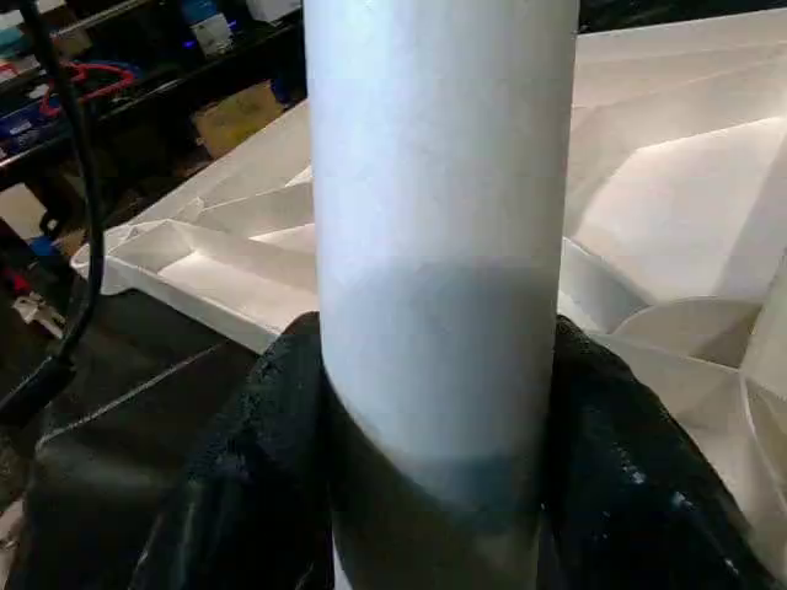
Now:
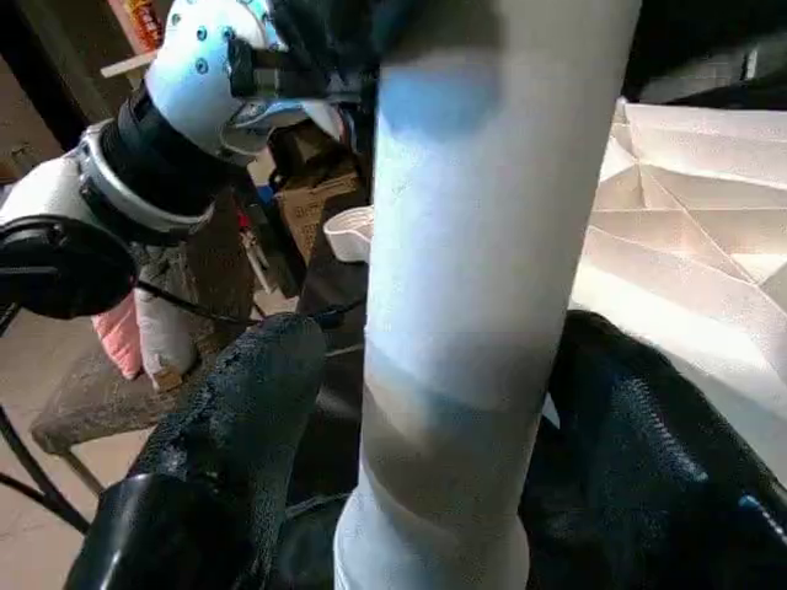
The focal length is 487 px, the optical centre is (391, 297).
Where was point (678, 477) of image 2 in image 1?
on the gripper
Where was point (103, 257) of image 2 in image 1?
out of view
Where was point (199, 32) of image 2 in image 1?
out of view
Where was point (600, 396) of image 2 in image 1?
on the gripper
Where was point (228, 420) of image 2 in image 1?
on the gripper
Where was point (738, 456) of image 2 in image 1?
on the gripper
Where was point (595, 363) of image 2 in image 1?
on the gripper
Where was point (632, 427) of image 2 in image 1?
on the gripper
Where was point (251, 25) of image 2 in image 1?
out of view
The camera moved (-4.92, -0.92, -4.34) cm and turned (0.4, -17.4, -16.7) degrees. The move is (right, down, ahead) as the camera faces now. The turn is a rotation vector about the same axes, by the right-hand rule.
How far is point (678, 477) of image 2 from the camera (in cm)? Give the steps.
Same point in image 1: it moves with the camera, so can't triangulate
Estimated depth ≈ 6.0 cm
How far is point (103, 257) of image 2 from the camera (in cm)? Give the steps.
Same point in image 1: out of view, so can't triangulate
Estimated depth ≈ 25.5 cm
